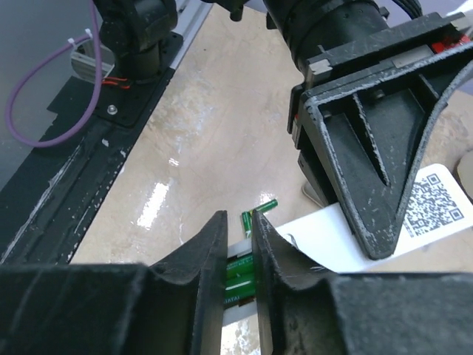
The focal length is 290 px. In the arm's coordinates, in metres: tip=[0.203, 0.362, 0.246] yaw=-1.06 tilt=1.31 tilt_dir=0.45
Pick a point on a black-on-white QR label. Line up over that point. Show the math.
Black-on-white QR label: at (432, 208)
Spot straight below the gripper: (202, 273)
Gap right in the image ≈ 0.093 m
Gap up in the image ≈ 0.002 m
Image right, in the arm's axes = (cos(yaw), sin(yaw)) = (cos(-1.06), sin(-1.06)) = (0.489, -0.872)
Image up, in the arm's axes = (-sin(yaw), cos(yaw)) = (0.872, 0.489)
Move = gap right × image right + gap up × image up = 0.093 × (0.489, -0.872) + 0.002 × (0.872, 0.489) = (0.047, -0.080) m
Target = tip + move = (0.203, 0.362) + (0.047, -0.080) = (0.250, 0.282) m
Length of the move = √(0.047² + (-0.080)²) = 0.093 m
Lined up before moving (within 0.02 m)? 0.093 ≥ 0.02, so no
